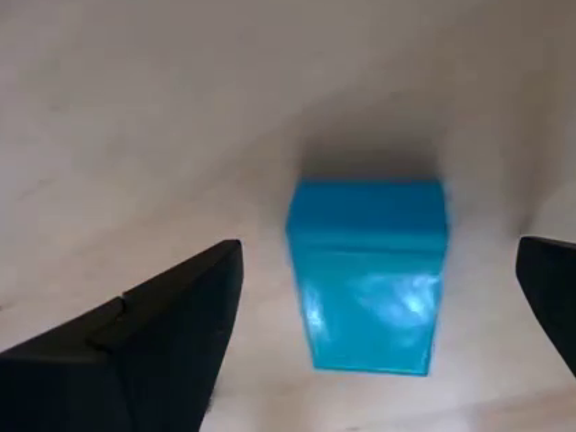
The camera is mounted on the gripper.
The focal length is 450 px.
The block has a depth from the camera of 94 mm.
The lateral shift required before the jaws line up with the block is 6 mm to the left.
